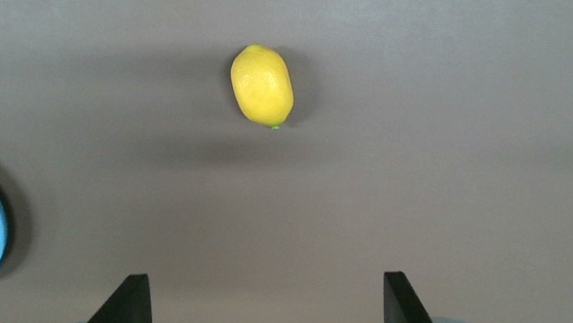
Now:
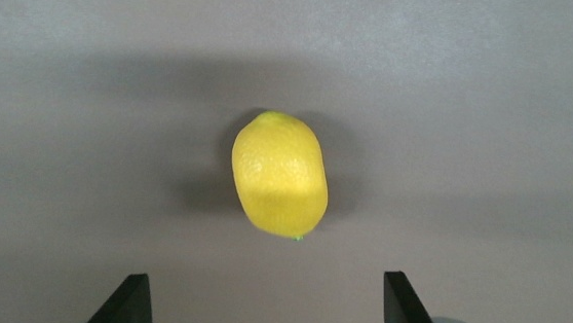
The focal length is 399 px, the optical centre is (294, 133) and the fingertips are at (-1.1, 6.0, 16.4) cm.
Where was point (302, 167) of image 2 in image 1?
[274, 75]
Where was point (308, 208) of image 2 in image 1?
[279, 102]
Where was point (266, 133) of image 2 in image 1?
[251, 56]
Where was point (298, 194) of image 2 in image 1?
[272, 93]
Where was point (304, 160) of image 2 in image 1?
[274, 71]
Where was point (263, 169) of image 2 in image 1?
[250, 77]
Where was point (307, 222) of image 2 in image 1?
[279, 112]
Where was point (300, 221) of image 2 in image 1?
[274, 111]
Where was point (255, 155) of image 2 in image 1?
[244, 70]
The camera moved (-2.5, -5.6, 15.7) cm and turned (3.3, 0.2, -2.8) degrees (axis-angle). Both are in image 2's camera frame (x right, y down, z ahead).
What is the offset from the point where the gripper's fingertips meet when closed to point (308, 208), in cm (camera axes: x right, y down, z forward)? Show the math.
Match in image 1: (279, 102)
Lens distortion: small
Without the rotation = (279, 102) rotated by (-3.3, -0.2, 2.8) degrees = (279, 124)
Disparity in y = 124 − 208 = -84 px
Pixels from centre = 124 − 133 = -9 px
Depth = (focal length × move down − pixels from centre × move ahead) ÷ disparity = (399 × (-5.6) − (-9) × 15.7) ÷ (-84) = (-2234.4 − (-141.3)) ÷ (-84) = -2093.1 ÷ (-84) = 24.9 cm
Right of the camera = (x − centre x) × depth ÷ focal length = (308 − 294) × 24.9 ÷ 399 = 0.9 cm
Down from the camera = (y − centre y) × depth ÷ focal length = (208 − 133) × 24.9 ÷ 399 = 4.7 cm
Offset = (right, down, depth) − fingertips = (0.9, 4.7, 24.9) − (-1.1, 6.0, 16.4) = (2.0, -1.3, 8.5) cm
Between the fingers? no
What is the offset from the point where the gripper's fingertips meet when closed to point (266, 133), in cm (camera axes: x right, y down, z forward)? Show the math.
Match in image 1: (251, 56)
Lens distortion: small
Without the rotation = (251, 56) rotated by (-3.3, -0.2, 2.8) degrees = (253, 78)
Disparity in y = 78 − 133 = -55 px
Pixels from centre = 78 − 133 = -55 px
Depth = (focal length × move down − pixels from centre × move ahead) ÷ disparity = (399 × (-5.6) − (-55) × 15.7) ÷ (-55) = (-2234.4 − (-863.5)) ÷ (-55) = -1370.9 ÷ (-55) = 24.9 cm
Right of the camera = (x − centre x) × depth ÷ focal length = (266 − 294) × 24.9 ÷ 399 = -1.7 cm
Down from the camera = (y − centre y) × depth ÷ focal length = (133 − 133) × 24.9 ÷ 399 = 0.0 cm
Offset = (right, down, depth) − fingertips = (-1.7, 0.0, 24.9) − (-1.1, 6.0, 16.4) = (-0.6, -6.0, 8.5) cm
Between the fingers? no
